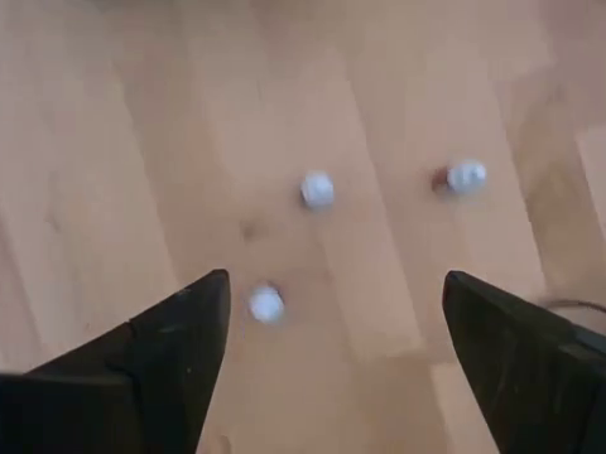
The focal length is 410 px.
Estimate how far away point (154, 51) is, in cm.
26.2
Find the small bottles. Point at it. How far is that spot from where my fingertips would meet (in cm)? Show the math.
Where the fingertips would meet: pixel (345, 296), depth ≈ 10.9 cm
Small bottles: pixel (316, 189), depth ≈ 22.3 cm
Ahead = object depth - fingertip depth = 22.3 - 10.9 = 11.4 cm
Right of the fingertips ≈ -0.5 cm
Down from the fingertips ≈ -3.9 cm
Distance = √(ahead² + right² + down²) = √(11.4² + (-0.5)² + (-3.9)²) = 12.1 cm
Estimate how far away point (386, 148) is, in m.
0.269
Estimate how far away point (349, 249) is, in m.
0.268
